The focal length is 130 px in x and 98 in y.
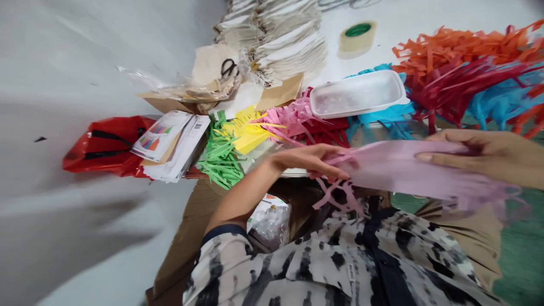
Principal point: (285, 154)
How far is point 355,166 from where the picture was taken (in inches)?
9.82

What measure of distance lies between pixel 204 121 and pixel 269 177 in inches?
18.37

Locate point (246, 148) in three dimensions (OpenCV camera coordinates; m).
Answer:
(-0.124, -0.024, 0.420)

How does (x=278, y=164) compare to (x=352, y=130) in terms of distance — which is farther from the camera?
(x=352, y=130)

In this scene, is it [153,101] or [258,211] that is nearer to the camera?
[153,101]

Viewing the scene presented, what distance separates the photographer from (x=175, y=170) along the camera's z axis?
49.7 cm

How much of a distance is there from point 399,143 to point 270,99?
18.46 inches

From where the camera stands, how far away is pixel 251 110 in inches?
20.60

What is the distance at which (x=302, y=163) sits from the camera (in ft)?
0.773

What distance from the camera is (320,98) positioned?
383 millimetres

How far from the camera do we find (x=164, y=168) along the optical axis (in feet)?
1.664

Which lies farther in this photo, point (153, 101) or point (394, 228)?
point (153, 101)

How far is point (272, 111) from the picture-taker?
0.430m

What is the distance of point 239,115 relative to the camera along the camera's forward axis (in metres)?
0.540

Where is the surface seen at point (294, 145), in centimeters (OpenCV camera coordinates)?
(2.7, -3.4, 40.2)

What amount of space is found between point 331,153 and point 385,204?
0.484 m

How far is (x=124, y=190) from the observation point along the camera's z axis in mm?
610

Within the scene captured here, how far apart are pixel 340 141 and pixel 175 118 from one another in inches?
25.32

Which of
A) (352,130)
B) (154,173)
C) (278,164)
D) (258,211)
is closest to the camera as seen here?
(278,164)

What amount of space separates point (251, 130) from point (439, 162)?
1.430 ft

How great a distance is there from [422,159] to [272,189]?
1.441 ft

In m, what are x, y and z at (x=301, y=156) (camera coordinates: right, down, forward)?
(0.028, 0.006, 0.238)

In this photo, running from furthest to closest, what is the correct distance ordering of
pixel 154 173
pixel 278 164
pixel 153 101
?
1. pixel 153 101
2. pixel 154 173
3. pixel 278 164
